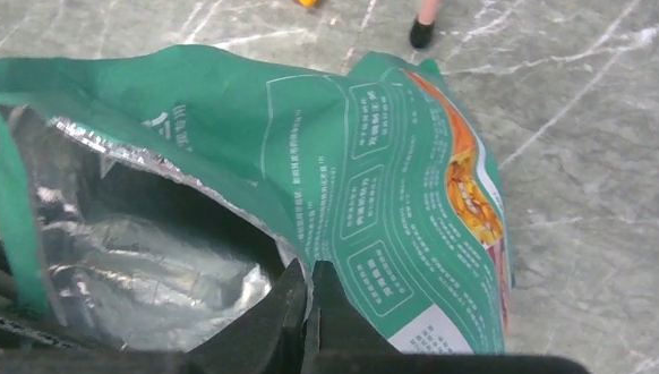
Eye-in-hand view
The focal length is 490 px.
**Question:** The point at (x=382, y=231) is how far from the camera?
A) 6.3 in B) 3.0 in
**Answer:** A

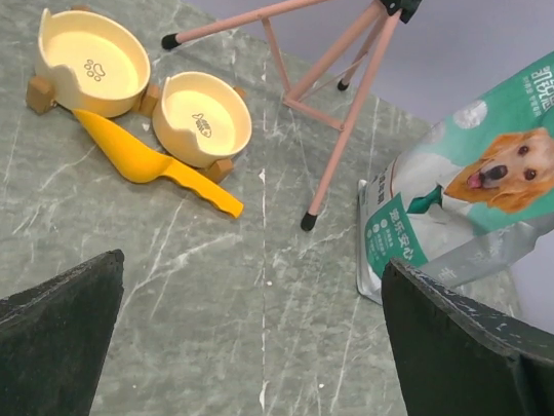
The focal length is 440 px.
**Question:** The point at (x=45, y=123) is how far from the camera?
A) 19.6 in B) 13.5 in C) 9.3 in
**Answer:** A

